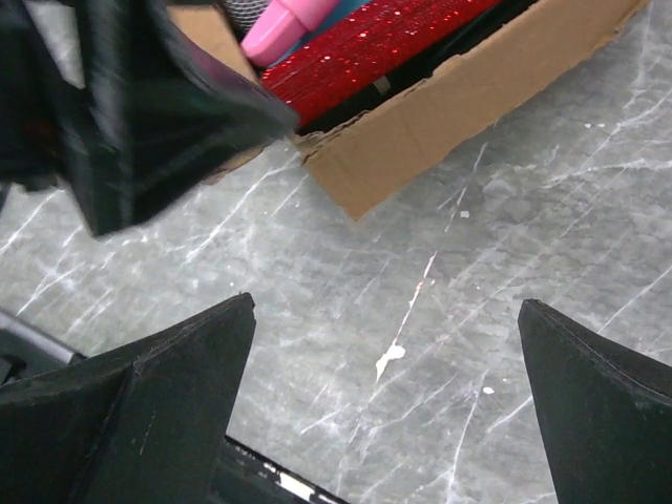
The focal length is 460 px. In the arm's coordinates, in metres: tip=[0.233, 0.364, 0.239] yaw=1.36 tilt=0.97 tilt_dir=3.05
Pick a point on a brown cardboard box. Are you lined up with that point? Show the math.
Brown cardboard box: pixel (364, 158)
Spot straight below the gripper: (442, 296)
Error right in the image ≈ -0.035 m
Error up in the image ≈ 0.083 m
Image right, in the arm's axes = (cos(yaw), sin(yaw)) = (cos(1.36), sin(1.36)) = (0.209, 0.978)
Image up, in the arm's axes = (-sin(yaw), cos(yaw)) = (-0.978, 0.209)
Move = error right × image right + error up × image up = -0.035 × (0.209, 0.978) + 0.083 × (-0.978, 0.209) = (-0.088, -0.017) m
New position = tip + move = (0.233, 0.364) + (-0.088, -0.017) = (0.145, 0.347) m
Distance to move = √((-0.088)² + (-0.017)²) = 0.090 m
Lined up (within 0.02 m)? 0.090 ≥ 0.02, so no
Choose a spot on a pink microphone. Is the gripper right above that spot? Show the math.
Pink microphone: pixel (287, 25)
Spot straight below the gripper: (442, 296)
Error right in the image ≈ -0.073 m
Error up in the image ≈ 0.152 m
Image right, in the arm's axes = (cos(yaw), sin(yaw)) = (cos(1.36), sin(1.36)) = (0.209, 0.978)
Image up, in the arm's axes = (-sin(yaw), cos(yaw)) = (-0.978, 0.209)
Move = error right × image right + error up × image up = -0.073 × (0.209, 0.978) + 0.152 × (-0.978, 0.209) = (-0.164, -0.040) m
New position = tip + move = (0.233, 0.364) + (-0.164, -0.040) = (0.069, 0.324) m
Distance to move = √((-0.164)² + (-0.040)²) = 0.169 m
Lined up (within 0.02 m)? 0.169 ≥ 0.02, so no
